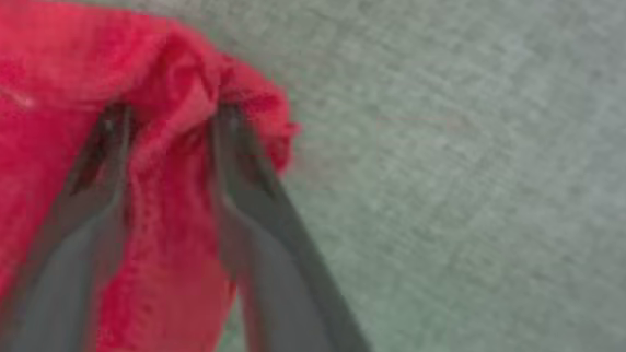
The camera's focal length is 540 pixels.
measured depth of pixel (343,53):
9 centimeters
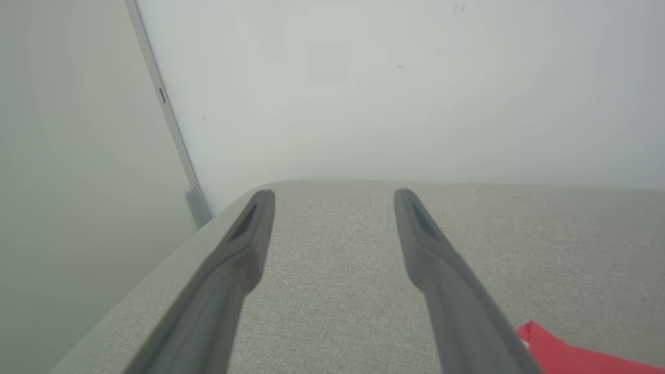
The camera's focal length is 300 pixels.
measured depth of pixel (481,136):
59 centimeters
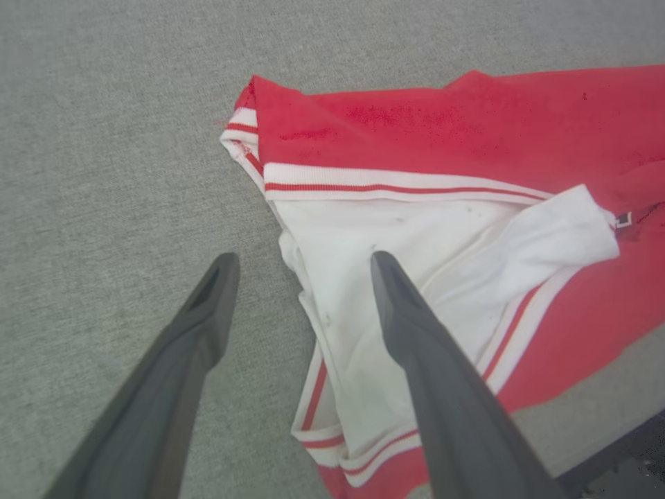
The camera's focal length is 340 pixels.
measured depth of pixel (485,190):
17 centimeters
